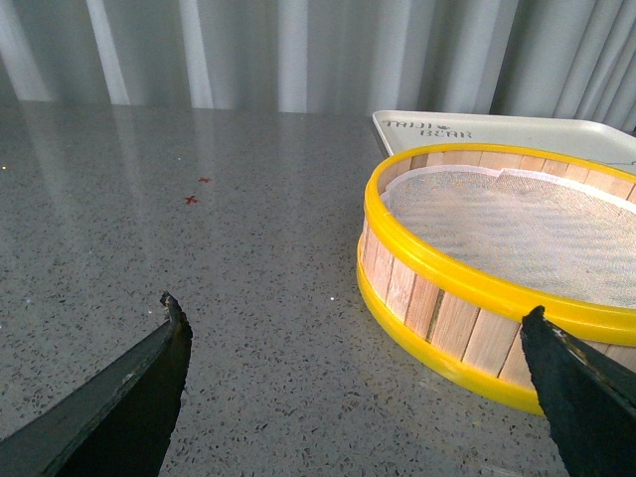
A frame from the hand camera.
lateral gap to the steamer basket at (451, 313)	right by 5.7 cm
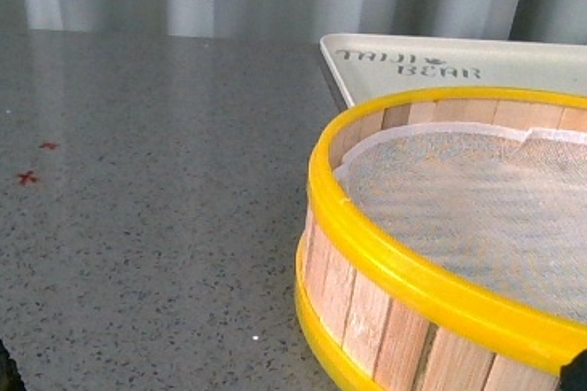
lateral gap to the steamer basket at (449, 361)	right by 5.8 cm
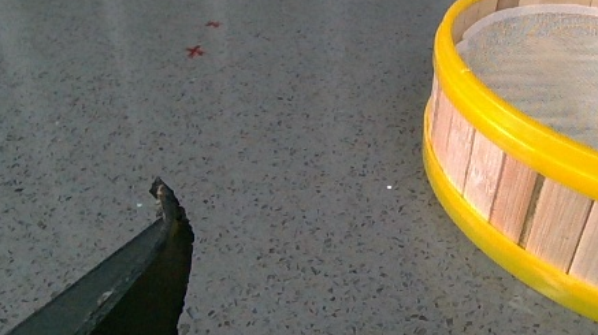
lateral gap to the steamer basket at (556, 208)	right by 5.9 cm
